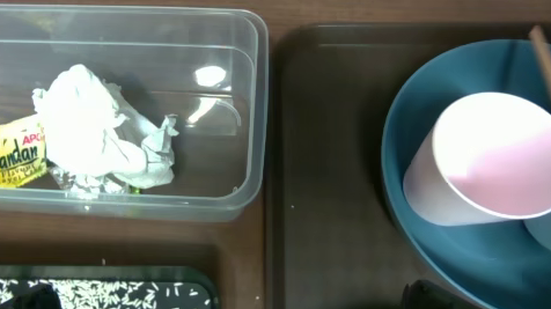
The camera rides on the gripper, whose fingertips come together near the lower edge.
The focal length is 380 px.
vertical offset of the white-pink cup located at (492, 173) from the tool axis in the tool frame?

Move 0.044 m down.

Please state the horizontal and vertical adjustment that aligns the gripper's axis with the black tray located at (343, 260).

The gripper should go 0.086 m right and 0.113 m down.

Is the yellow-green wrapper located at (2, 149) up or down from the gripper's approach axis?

The gripper should go down.

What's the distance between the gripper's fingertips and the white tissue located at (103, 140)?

Something like 0.186 m.

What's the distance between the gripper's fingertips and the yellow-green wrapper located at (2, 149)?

Something like 0.286 m.

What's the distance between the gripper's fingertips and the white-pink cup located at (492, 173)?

Something like 0.249 m.

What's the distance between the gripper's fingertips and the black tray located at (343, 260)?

Something like 0.208 m.

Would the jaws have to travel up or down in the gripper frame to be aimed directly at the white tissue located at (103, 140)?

Go down.

